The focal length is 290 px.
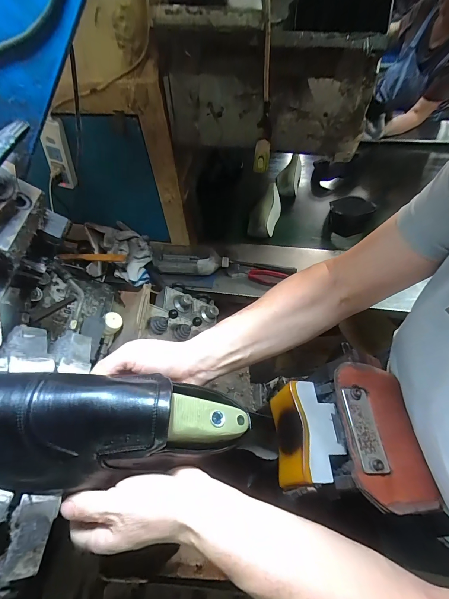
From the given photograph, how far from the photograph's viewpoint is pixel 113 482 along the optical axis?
263 mm

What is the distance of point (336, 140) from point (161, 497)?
708 millimetres

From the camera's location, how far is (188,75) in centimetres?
55.7

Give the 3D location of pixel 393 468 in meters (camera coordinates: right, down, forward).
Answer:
(0.171, 0.171, 0.296)

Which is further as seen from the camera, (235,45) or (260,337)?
(235,45)

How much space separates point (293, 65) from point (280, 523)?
69.6 centimetres

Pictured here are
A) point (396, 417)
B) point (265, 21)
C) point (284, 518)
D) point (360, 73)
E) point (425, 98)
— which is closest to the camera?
point (284, 518)

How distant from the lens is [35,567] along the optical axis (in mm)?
241

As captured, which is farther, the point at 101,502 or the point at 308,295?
the point at 308,295

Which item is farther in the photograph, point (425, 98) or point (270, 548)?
point (425, 98)

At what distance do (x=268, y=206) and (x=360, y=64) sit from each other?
0.574 metres

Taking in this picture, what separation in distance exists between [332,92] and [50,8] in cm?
51.3

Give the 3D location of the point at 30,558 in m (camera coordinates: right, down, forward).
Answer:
(-0.160, 0.214, 0.241)

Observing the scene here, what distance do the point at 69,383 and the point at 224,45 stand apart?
587mm

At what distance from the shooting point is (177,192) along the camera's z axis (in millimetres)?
818

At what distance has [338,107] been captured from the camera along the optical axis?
584 mm

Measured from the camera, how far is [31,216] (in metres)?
0.310

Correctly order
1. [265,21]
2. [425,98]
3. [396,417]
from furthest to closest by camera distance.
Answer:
[425,98] → [265,21] → [396,417]

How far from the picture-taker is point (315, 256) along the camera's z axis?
960 mm

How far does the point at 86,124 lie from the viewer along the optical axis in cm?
66.4

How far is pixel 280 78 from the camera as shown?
54.6cm

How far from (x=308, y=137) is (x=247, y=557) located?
0.705 m

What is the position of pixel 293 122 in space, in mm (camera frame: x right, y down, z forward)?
(145, -370, 609)
